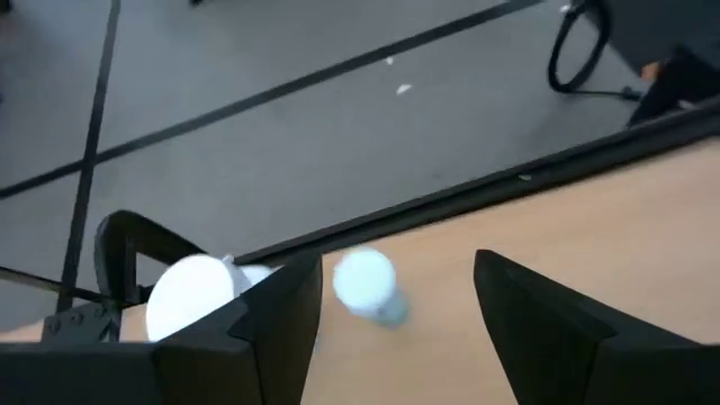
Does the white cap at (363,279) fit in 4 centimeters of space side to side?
Yes

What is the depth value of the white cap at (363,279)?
150 millimeters

